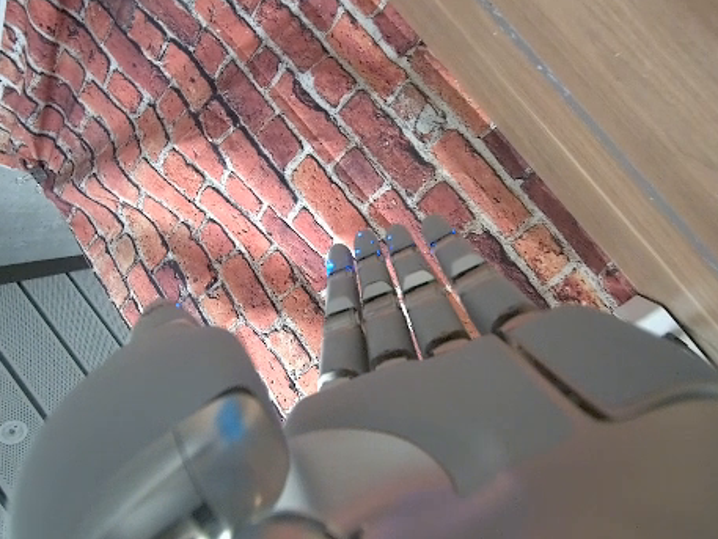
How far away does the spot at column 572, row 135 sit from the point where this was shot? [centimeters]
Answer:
I'd say 38.8 cm.
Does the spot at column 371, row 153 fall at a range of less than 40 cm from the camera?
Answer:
no
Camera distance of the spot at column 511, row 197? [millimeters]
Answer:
That's 584 mm.
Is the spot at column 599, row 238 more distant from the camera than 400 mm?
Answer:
yes
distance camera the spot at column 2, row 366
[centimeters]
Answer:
110.6 cm from the camera.
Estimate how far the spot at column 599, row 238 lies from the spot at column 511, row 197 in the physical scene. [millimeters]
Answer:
Roughly 137 mm in a straight line.
